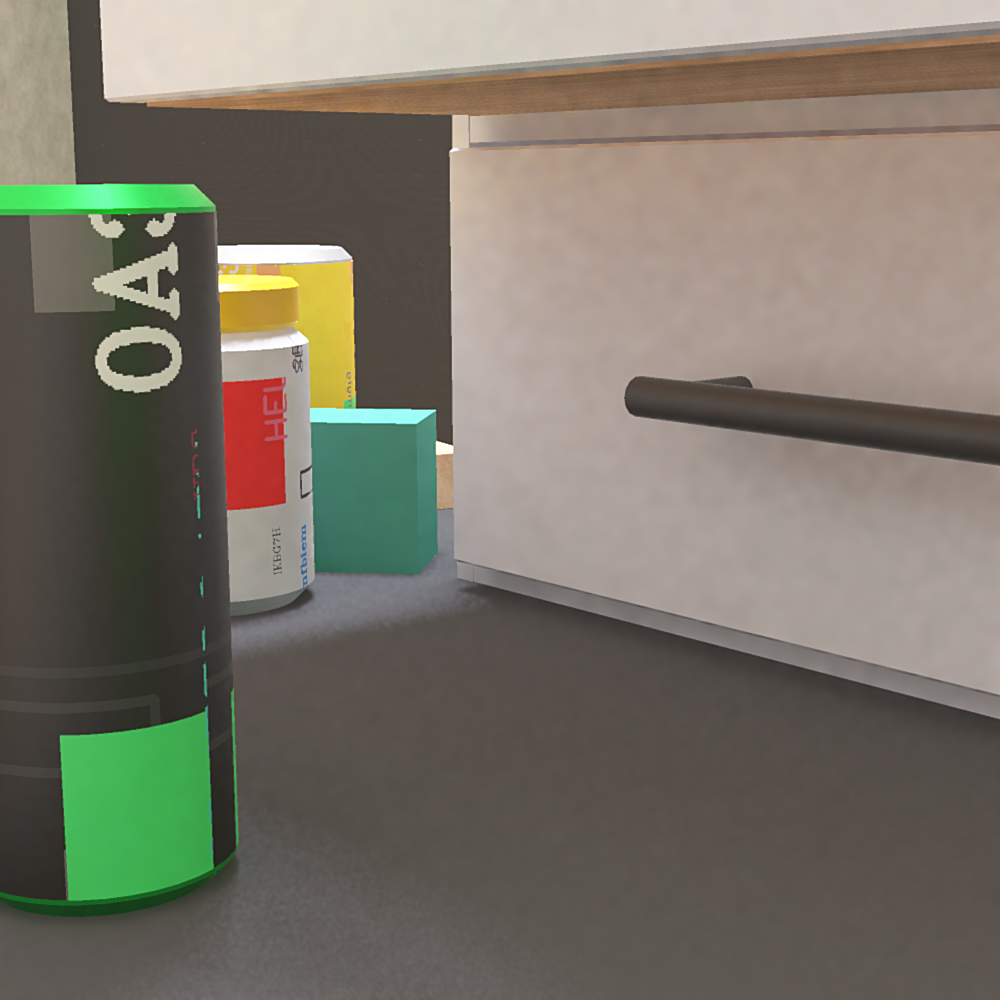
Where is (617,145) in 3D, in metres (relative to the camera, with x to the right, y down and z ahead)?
(0.034, -0.102, 0.499)

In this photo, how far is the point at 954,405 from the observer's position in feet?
1.38

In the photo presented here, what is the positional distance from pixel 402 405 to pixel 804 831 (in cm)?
405.1

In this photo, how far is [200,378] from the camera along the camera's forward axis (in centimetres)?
31.6

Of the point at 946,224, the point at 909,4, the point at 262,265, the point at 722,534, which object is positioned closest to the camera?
the point at 909,4

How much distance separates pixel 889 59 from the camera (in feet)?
1.04

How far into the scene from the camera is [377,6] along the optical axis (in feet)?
1.24

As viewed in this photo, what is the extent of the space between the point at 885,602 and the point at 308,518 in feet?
0.65

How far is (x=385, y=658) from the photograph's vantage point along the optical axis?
1.630ft

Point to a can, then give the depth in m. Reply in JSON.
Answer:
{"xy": [112, 551], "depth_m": 0.307}

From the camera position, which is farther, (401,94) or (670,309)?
(670,309)

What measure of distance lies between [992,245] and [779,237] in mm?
65

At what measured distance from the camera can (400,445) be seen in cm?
59.6

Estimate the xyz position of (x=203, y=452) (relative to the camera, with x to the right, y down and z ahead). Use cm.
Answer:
(-5.5, -0.9, 31.9)

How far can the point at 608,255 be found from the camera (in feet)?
1.66

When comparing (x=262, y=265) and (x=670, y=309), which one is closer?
(x=670, y=309)

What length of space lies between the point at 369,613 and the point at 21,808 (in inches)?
9.41

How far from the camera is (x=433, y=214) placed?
4.27m
